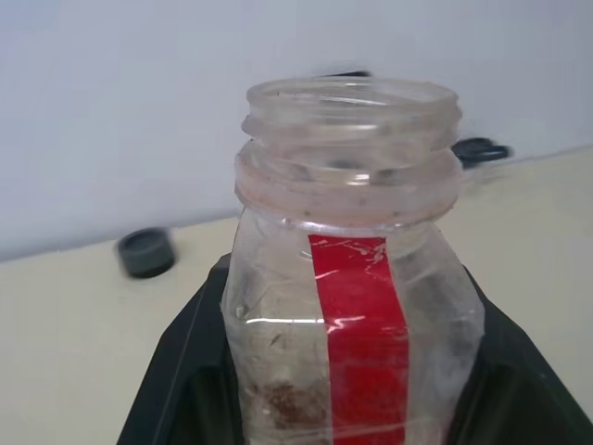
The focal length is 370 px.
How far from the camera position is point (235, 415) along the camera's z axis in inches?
2.49

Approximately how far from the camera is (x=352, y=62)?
0.47 metres

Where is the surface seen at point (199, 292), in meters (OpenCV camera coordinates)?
(-0.019, 0.013, 0.072)

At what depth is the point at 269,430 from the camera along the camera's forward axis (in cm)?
6.4

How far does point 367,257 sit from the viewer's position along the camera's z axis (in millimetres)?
66

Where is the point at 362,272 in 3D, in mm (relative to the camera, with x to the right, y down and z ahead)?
(11, 8, 64)

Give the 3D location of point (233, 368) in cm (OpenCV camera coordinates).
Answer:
(-1.1, 2.4, 6.1)

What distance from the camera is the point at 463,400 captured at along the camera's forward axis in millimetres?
64

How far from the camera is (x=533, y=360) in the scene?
63 mm

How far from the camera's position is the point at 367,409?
0.06m

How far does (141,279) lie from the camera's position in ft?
1.39

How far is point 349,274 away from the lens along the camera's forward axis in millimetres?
64
